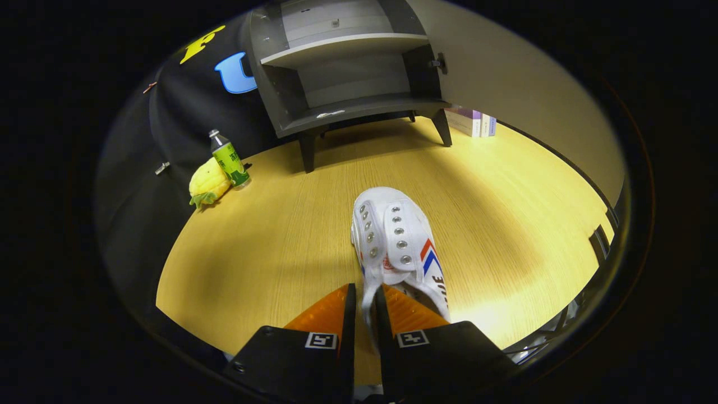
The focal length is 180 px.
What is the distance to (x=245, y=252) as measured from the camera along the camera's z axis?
245mm

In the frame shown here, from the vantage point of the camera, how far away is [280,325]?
0.514 feet

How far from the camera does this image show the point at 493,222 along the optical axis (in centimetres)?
21.1

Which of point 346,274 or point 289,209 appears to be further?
point 289,209

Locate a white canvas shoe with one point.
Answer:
(395,239)

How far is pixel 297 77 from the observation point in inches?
14.98

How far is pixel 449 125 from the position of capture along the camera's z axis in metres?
0.472

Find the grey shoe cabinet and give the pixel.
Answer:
[347, 68]

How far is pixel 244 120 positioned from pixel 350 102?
16.66 inches

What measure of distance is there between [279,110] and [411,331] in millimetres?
402

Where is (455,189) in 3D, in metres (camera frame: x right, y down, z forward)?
(0.147, -0.037, 0.270)

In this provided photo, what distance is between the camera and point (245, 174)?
40.6cm

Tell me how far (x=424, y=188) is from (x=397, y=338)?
259 millimetres

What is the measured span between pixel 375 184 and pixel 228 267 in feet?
0.996

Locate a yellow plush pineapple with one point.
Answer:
(208, 182)

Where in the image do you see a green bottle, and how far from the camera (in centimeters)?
(229, 160), 34.8 centimeters

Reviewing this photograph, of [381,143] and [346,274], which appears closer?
[346,274]

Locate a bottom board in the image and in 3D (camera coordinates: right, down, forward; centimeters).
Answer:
(359, 110), at (-0.9, -20.8, 29.1)

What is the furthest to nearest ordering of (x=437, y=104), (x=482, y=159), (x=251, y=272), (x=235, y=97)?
1. (x=235, y=97)
2. (x=482, y=159)
3. (x=437, y=104)
4. (x=251, y=272)

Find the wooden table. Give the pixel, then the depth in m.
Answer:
(281,240), 0.254 m

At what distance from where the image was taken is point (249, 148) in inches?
23.02

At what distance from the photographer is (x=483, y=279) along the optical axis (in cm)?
16.0

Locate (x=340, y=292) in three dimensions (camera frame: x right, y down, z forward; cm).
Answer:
(-1.8, 7.3, 12.7)
